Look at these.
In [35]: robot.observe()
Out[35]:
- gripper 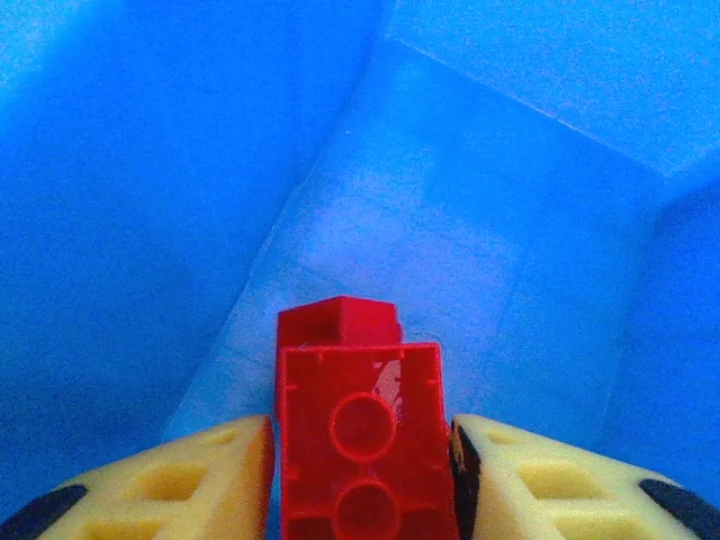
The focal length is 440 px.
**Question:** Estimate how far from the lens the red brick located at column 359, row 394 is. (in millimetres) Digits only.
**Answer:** 83

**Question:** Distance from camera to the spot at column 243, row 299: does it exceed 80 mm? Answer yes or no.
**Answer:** Yes.

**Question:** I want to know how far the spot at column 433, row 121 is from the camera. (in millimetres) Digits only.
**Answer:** 166

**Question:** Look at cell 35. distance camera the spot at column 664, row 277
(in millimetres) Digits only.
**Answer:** 146

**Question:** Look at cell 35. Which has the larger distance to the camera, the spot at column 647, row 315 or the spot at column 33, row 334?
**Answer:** spot at column 647, row 315

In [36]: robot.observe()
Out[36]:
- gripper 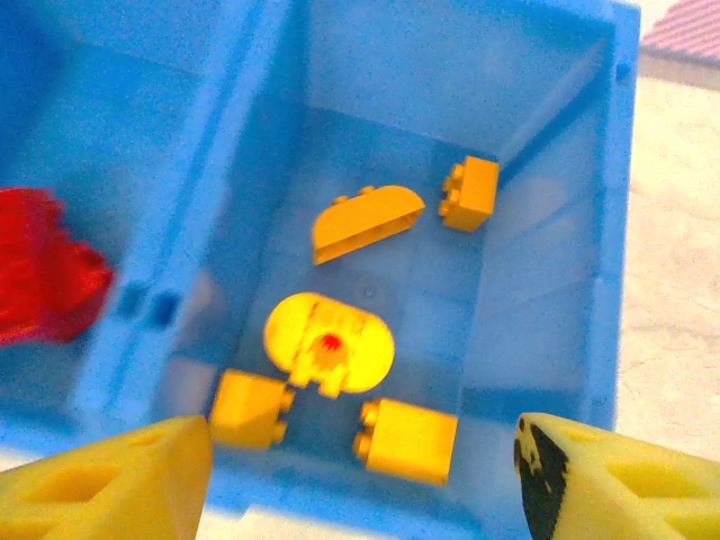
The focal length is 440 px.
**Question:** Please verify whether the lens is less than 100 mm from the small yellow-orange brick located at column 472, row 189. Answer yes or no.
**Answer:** No.

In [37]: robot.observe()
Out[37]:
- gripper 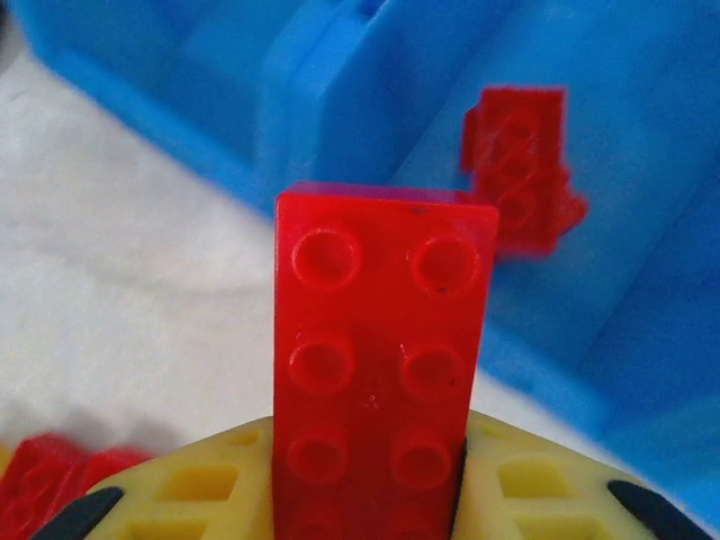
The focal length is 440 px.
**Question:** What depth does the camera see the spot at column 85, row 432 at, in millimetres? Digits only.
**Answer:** 232

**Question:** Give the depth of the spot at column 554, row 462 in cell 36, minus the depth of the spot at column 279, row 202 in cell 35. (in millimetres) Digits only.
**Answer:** -63

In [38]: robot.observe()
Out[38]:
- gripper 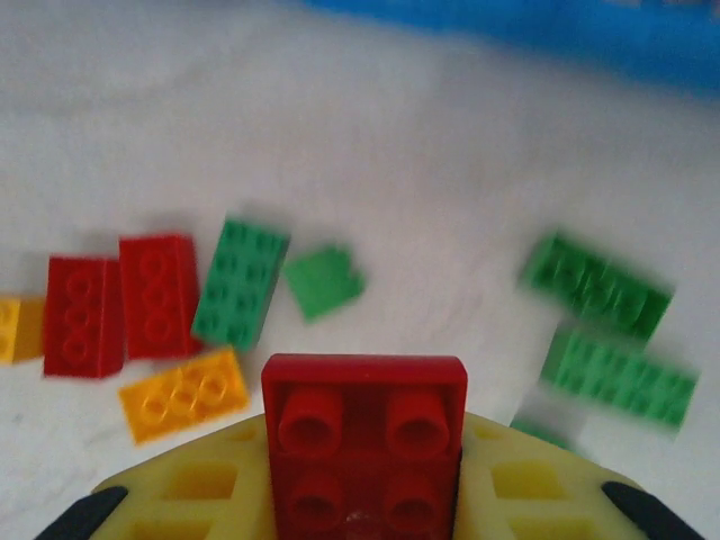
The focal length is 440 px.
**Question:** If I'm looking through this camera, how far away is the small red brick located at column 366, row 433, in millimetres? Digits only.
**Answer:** 75

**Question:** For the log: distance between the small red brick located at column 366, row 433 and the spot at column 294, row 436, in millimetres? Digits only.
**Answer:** 12

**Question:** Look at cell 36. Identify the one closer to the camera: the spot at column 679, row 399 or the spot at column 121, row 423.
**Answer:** spot at column 121, row 423

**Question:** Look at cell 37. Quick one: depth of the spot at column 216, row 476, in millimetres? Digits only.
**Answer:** 69

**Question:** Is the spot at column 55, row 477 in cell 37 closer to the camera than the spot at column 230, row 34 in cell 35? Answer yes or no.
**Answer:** No.

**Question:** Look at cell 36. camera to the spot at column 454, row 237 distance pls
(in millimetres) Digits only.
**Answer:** 269

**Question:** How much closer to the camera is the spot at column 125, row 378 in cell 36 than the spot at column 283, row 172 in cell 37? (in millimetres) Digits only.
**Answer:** 23

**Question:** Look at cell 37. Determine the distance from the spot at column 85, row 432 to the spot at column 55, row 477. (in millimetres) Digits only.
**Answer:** 25

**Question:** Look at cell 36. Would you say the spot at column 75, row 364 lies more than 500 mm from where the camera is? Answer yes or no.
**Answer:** No.

